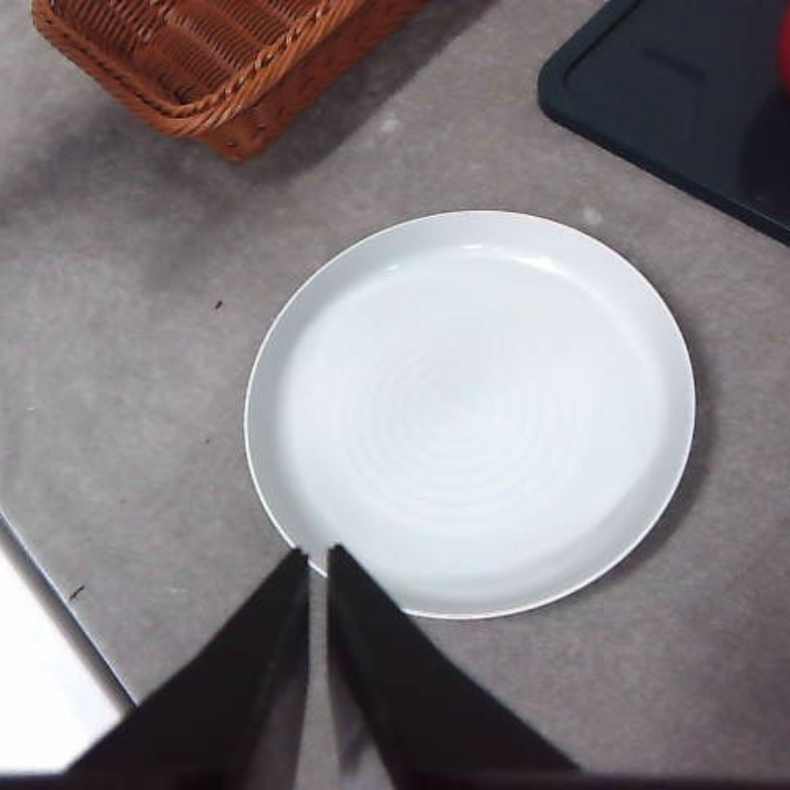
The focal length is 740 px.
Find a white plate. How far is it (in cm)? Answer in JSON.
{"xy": [471, 395], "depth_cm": 32.7}
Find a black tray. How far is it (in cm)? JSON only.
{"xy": [665, 81], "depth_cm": 36.5}
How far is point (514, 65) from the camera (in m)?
0.402
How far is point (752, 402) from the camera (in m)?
0.295
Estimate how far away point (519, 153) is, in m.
0.377
